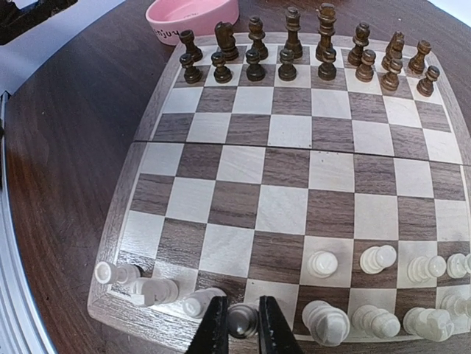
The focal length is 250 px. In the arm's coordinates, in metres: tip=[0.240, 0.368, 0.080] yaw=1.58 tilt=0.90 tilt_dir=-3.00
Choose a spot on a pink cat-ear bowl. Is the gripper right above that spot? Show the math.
Pink cat-ear bowl: pixel (169, 23)
Going straight down, the gripper lands at: (243, 309)
Gap right in the picture ≈ -0.086 m
Gap up in the picture ≈ 0.281 m
Picture right, in the arm's axes = (cos(yaw), sin(yaw)) = (cos(1.58), sin(1.58)) = (-0.009, 1.000)
Picture up, in the arm's axes = (-sin(yaw), cos(yaw)) = (-1.000, -0.009)
Move = gap right × picture right + gap up × picture up = -0.086 × (-0.009, 1.000) + 0.281 × (-1.000, -0.009) = (-0.280, -0.089) m
Target = tip + move = (0.240, 0.368) + (-0.280, -0.089) = (-0.040, 0.279) m
Distance to move = √((-0.280)² + (-0.089)²) = 0.294 m
Lined up (within 0.02 m)? 0.294 ≥ 0.02, so no
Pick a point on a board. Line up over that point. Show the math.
Board: pixel (247, 177)
Going straight down, the gripper lands at: (243, 309)
Gap right in the picture ≈ -0.003 m
Gap up in the picture ≈ 0.080 m
Picture right, in the arm's axes = (cos(yaw), sin(yaw)) = (cos(1.58), sin(1.58)) = (-0.009, 1.000)
Picture up, in the arm's axes = (-sin(yaw), cos(yaw)) = (-1.000, -0.009)
Move = gap right × picture right + gap up × picture up = -0.003 × (-0.009, 1.000) + 0.080 × (-1.000, -0.009) = (-0.080, -0.004) m
Target = tip + move = (0.240, 0.368) + (-0.080, -0.004) = (0.160, 0.364) m
Distance to move = √((-0.080)² + (-0.004)²) = 0.080 m
Already lined up (within 0.02 m)? 0.080 ≥ 0.02, so no
